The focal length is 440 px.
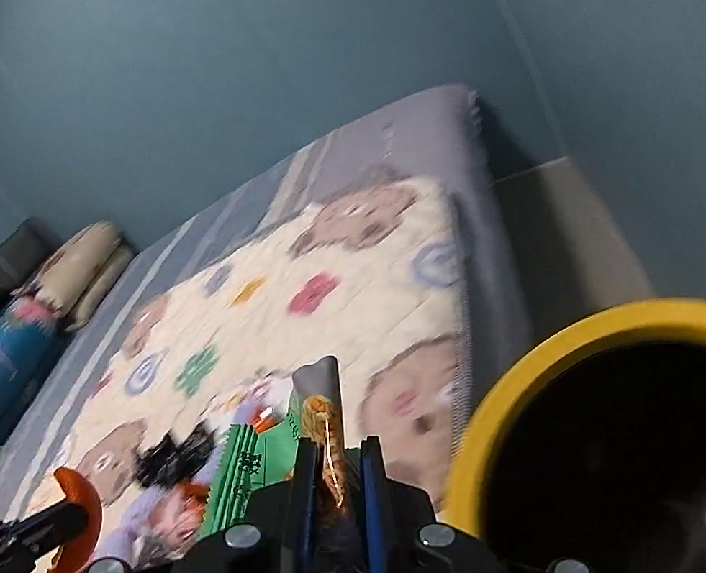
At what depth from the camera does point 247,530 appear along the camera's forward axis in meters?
0.07

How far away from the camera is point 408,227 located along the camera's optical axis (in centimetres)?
62.2

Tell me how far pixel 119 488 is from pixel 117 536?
17.5 cm

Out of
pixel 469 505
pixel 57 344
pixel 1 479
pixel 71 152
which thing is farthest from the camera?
pixel 71 152

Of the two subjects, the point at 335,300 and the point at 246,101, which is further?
the point at 246,101

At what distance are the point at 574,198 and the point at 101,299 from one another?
2.01 meters

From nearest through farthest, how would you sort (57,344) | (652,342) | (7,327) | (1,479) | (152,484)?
1. (652,342)
2. (152,484)
3. (1,479)
4. (7,327)
5. (57,344)

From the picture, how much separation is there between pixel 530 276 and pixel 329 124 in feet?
3.24

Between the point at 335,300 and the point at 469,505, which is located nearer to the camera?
the point at 469,505

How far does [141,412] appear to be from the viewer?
668mm

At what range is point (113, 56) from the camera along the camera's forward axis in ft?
5.14

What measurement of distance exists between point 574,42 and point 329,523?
3.313 ft

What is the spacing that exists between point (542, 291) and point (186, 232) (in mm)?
1416

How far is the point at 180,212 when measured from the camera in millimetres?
2048

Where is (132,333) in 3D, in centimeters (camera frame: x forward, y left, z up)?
(97.7, 53.6, -10.5)

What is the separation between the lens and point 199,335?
2.444ft

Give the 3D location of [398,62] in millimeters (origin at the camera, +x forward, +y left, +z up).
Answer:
(1500, -173, 844)

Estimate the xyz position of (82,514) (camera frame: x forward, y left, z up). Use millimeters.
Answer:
(187, 150, -122)

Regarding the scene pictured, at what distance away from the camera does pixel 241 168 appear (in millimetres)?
1869

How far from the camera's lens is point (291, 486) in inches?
3.59

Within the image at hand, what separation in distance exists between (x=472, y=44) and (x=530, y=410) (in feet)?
4.98

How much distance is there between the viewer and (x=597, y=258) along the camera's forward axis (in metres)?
1.11

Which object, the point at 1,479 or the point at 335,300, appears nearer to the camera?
the point at 335,300
